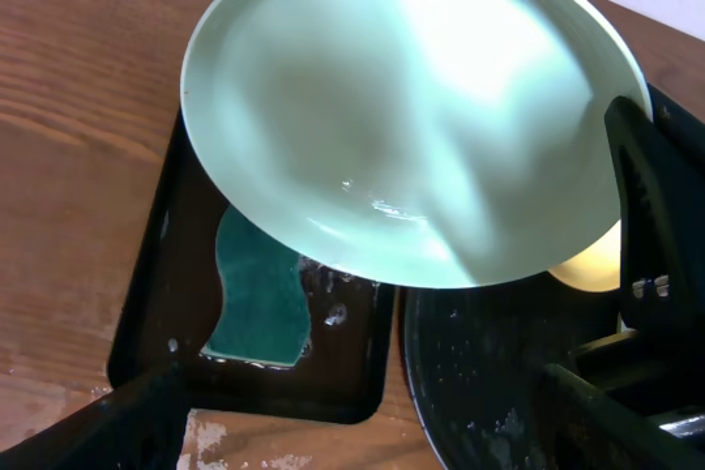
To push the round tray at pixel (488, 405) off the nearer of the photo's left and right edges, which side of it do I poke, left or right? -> left
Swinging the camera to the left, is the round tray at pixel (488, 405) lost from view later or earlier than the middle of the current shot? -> earlier
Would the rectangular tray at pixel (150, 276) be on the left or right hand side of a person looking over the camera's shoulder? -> left
